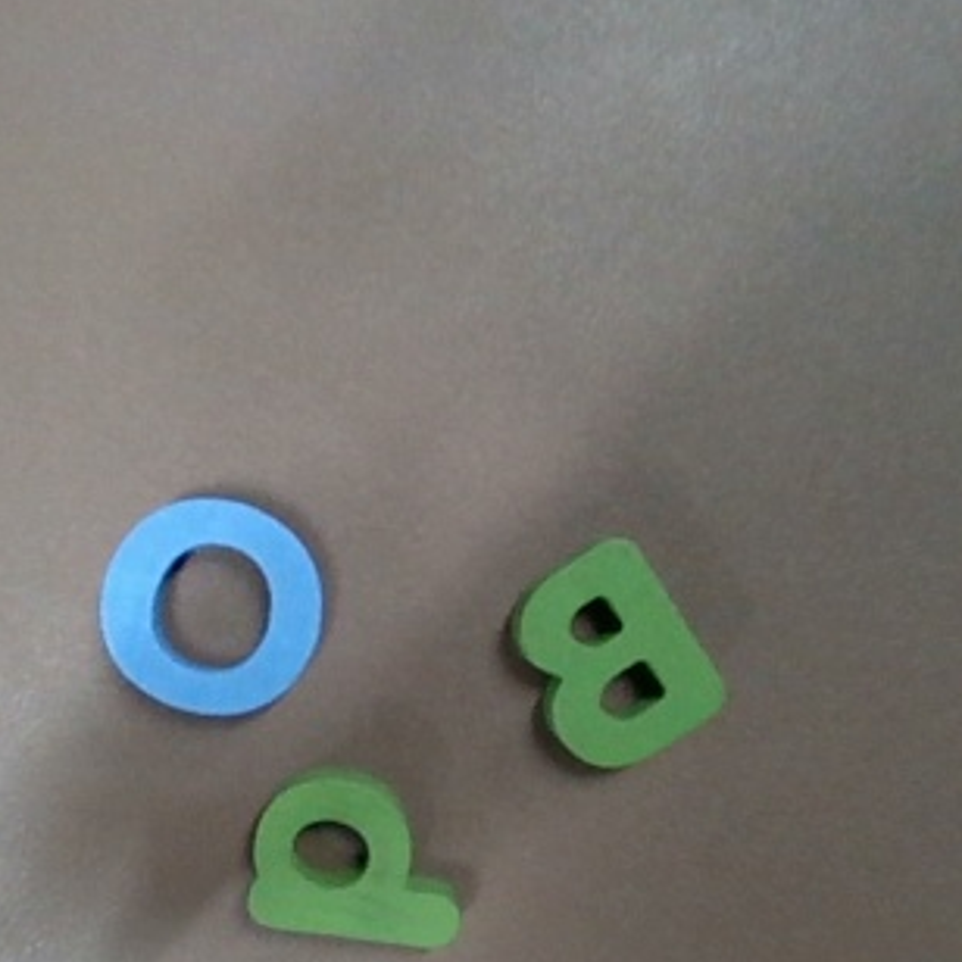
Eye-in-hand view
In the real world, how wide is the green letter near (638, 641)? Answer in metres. About 0.02 metres.
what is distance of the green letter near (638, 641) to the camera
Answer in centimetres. About 18 centimetres.
